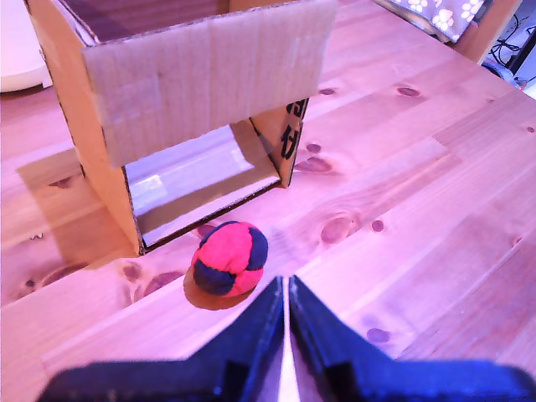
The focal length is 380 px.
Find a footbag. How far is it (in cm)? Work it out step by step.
Position in the image: (230, 257)
Edge pixels: (219, 295), (239, 222)
Size in the image = √((239 − 219)² + (295 − 222)²) = 76 px
Physical size ≈ 5.4 cm
Distance = focal length × physical size ÷ size in the image = 380 × 5.4 ÷ 76 = 27.0 cm
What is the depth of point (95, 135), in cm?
21.9
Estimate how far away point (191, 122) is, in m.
0.229
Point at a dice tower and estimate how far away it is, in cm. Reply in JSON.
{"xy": [209, 75], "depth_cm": 21.2}
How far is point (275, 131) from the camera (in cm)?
33.4
